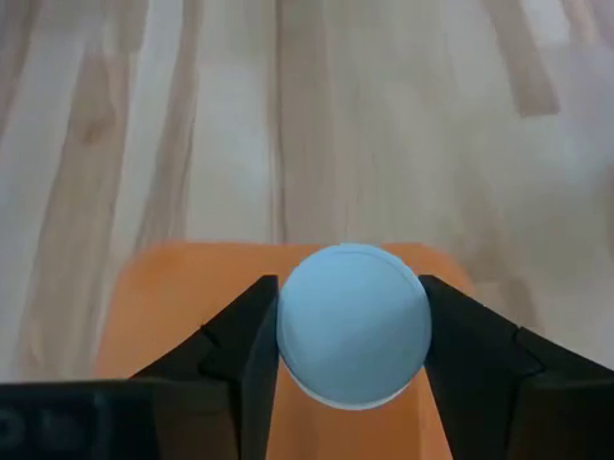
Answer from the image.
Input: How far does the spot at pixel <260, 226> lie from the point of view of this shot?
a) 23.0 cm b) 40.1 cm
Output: a) 23.0 cm
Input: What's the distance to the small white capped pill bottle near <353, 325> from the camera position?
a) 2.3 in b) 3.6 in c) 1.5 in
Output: b) 3.6 in
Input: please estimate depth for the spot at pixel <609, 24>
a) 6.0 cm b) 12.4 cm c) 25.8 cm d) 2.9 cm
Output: c) 25.8 cm
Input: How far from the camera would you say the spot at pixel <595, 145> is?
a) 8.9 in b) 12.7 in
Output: a) 8.9 in
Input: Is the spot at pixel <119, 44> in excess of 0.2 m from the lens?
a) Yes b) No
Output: a) Yes
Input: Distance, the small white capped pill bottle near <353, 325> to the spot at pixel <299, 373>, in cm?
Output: 1.6 cm
